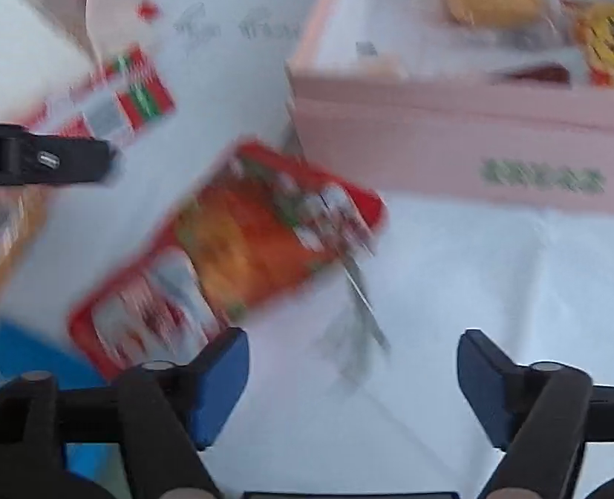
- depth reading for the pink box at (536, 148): 18 cm
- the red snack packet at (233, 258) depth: 20 cm
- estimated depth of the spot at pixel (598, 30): 23 cm
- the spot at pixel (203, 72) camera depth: 30 cm
